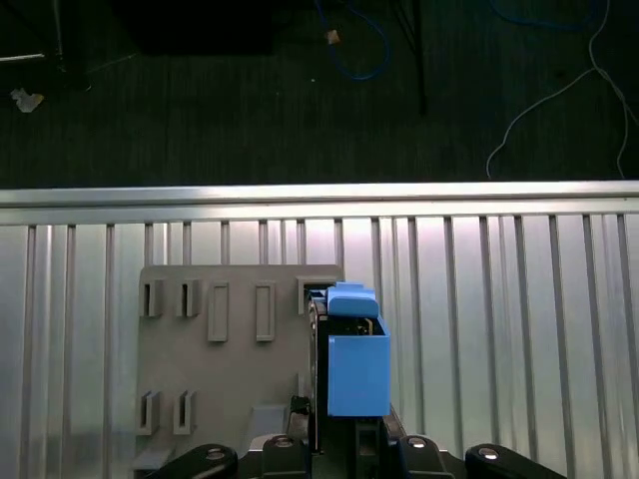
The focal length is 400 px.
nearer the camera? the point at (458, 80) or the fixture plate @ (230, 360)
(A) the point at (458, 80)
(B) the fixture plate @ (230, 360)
(B) the fixture plate @ (230, 360)
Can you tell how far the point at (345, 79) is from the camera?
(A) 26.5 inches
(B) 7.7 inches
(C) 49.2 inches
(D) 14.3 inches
(C) 49.2 inches
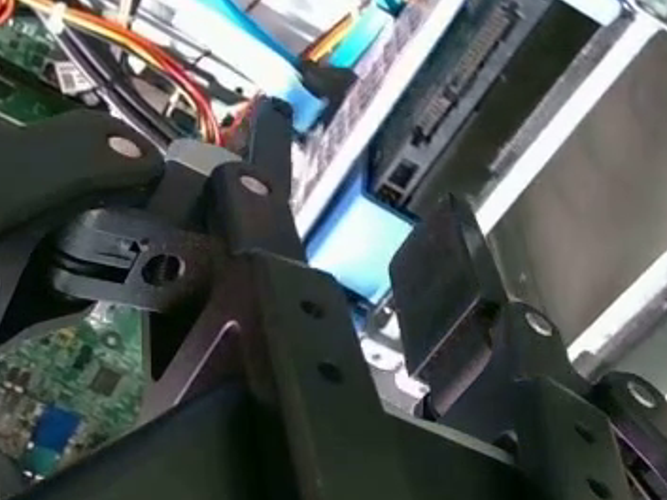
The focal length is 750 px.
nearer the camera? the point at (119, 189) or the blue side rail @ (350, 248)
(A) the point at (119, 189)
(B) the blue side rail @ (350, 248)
(A) the point at (119, 189)
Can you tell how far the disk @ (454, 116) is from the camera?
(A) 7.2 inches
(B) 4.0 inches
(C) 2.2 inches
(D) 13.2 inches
(A) 7.2 inches
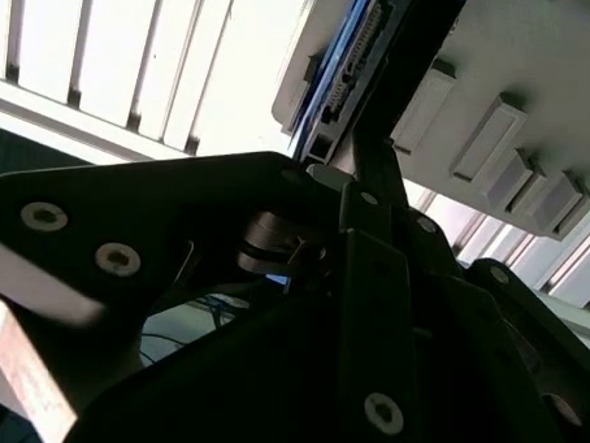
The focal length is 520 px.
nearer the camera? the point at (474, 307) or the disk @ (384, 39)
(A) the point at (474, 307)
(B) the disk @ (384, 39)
(A) the point at (474, 307)
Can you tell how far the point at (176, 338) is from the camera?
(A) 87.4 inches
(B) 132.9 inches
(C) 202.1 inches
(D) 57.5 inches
(D) 57.5 inches
